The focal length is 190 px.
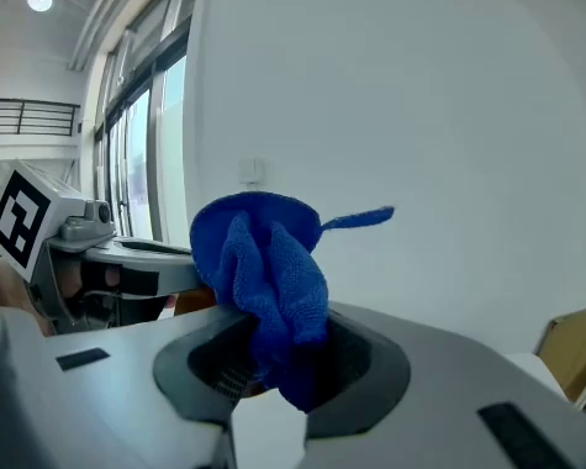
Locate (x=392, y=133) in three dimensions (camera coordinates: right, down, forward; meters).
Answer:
(0.264, -0.255, 0.409)

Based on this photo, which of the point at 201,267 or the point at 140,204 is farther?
the point at 140,204

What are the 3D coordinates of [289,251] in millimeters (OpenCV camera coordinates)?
(-2, 9, 96)

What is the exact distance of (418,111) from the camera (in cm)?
36.5

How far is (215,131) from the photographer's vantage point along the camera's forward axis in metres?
0.619

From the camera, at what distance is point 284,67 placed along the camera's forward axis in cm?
46.2

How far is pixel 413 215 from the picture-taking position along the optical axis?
440 millimetres

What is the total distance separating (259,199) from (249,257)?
3.3 centimetres

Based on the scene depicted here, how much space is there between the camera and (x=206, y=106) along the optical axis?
2.002ft

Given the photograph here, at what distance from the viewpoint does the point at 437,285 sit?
450 millimetres

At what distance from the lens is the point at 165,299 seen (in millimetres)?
153

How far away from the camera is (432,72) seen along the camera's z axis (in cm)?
31.4

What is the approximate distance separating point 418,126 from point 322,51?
14.50 inches

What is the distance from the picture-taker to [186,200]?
2.408ft

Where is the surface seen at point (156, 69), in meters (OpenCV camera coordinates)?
(-1.278, -1.482, 1.065)

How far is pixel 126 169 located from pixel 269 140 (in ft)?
6.998

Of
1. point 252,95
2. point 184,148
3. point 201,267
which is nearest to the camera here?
point 201,267

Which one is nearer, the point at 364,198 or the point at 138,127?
the point at 364,198

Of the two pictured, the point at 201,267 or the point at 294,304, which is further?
the point at 201,267

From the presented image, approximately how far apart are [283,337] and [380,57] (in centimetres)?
64.9

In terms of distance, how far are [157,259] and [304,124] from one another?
0.527 m

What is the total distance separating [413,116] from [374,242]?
1.163 feet

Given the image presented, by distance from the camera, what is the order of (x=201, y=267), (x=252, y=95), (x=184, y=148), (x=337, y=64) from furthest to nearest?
(x=184, y=148) → (x=252, y=95) → (x=337, y=64) → (x=201, y=267)
